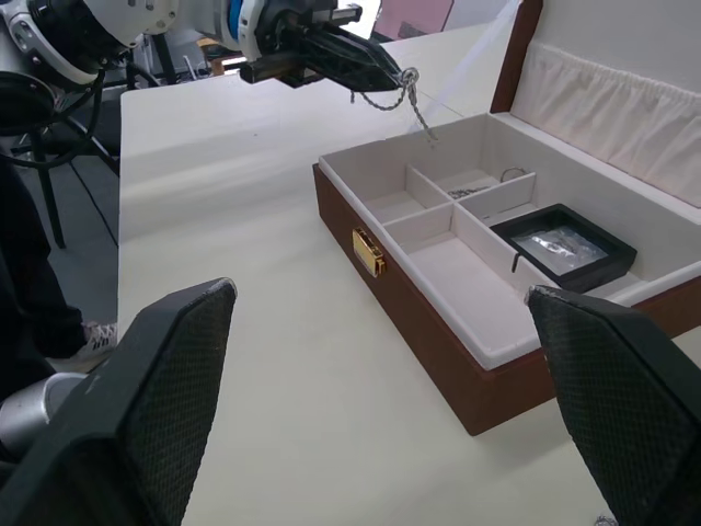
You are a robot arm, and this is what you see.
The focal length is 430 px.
**Question:** Pixel (218, 181) nearer to the lens than pixel (25, 99)?
**Answer:** No.

**Question:** Pixel (337, 14) nearer to the lens than pixel (427, 477)?
**Answer:** No.

**Question:** Pixel (54, 332) nearer to the lens than pixel (549, 169)?
**Answer:** No.

**Question:** If you measured straight from pixel (549, 169) to pixel (337, 14) with a ruler, what would you get? A rough figure will do.
**Answer:** About 20 centimeters.

**Question:** Please report the distance between the lens and pixel (37, 421). A rough figure will do.
**Answer:** About 36 centimeters.

